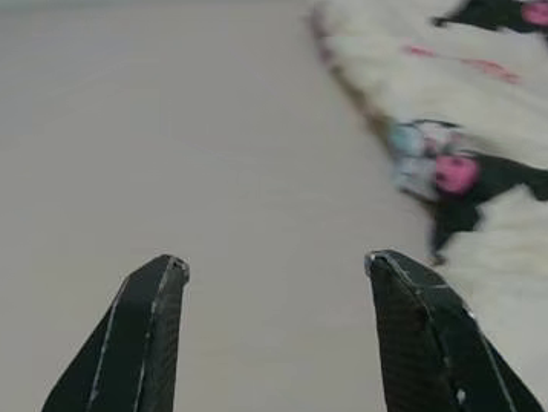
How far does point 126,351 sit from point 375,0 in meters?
0.849

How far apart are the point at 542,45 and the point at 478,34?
76 millimetres

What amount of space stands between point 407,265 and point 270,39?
81.4 centimetres

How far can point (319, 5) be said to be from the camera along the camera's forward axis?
90.1cm

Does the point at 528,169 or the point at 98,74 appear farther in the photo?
the point at 98,74

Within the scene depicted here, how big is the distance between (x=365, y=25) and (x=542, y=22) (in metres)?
0.227

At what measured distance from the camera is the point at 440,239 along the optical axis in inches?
22.77

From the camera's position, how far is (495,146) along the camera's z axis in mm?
629

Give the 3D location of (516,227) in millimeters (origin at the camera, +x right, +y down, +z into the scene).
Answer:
(200, 18, 542)

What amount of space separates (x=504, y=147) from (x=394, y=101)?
12.5cm

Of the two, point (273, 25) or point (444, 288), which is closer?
point (444, 288)

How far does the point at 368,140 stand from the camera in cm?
68.2

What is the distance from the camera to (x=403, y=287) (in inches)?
3.73

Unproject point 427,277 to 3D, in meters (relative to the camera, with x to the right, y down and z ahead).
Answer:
(0.023, 0.011, 0.096)

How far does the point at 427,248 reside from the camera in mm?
574

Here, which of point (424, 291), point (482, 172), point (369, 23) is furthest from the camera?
point (369, 23)

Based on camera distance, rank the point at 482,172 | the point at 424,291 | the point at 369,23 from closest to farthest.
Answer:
the point at 424,291
the point at 482,172
the point at 369,23

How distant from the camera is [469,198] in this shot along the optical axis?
579 millimetres

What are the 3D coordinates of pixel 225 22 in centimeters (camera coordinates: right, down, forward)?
(-7.2, -26.7, 92.4)

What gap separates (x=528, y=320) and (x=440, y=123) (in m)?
0.267

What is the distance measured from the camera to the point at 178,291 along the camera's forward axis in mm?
105

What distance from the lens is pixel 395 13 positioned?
84.3 cm

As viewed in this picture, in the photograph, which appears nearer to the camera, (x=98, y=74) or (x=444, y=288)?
(x=444, y=288)
